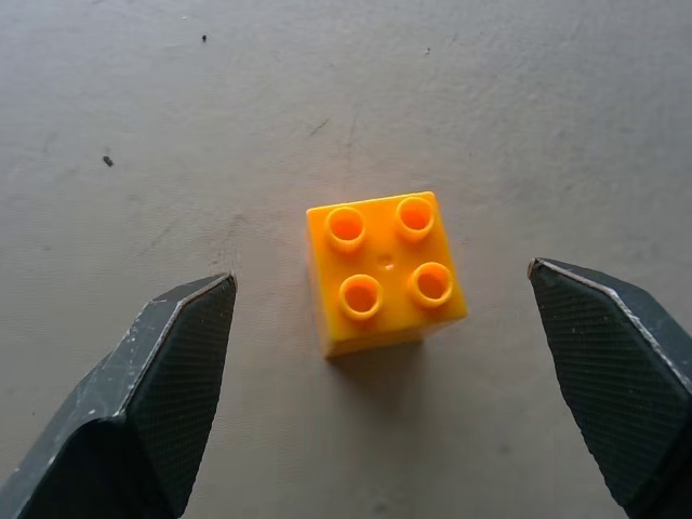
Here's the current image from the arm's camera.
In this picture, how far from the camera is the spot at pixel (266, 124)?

13.7 centimeters

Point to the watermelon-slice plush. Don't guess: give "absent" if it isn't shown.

absent

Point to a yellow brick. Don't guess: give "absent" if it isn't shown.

(385, 270)

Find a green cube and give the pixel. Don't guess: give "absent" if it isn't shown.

absent

